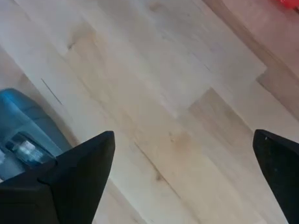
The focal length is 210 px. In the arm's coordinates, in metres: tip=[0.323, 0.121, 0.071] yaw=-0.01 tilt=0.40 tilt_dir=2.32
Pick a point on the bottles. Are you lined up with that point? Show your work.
Bottles: at (17, 136)
Spot straight below the gripper: (206, 121)
Offset right in the image ≈ -0.157 m
Offset up in the image ≈ -0.013 m
Image right, in the arm's axes = (cos(yaw), sin(yaw)) = (cos(-0.01), sin(-0.01)) = (1.000, -0.010)
Image up, in the arm's axes = (-sin(yaw), cos(yaw)) = (0.010, 1.000)
Move = offset right × image right + offset up × image up = -0.157 × (1.000, -0.010) + (-0.013) × (0.010, 1.000) = (-0.157, -0.011) m
Goal = tip + move = (0.323, 0.121) + (-0.157, -0.011) = (0.166, 0.110) m
Distance to move = √((-0.157)² + (-0.011)²) = 0.157 m
Lined up (within 0.02 m)? 0.157 ≥ 0.02, so no
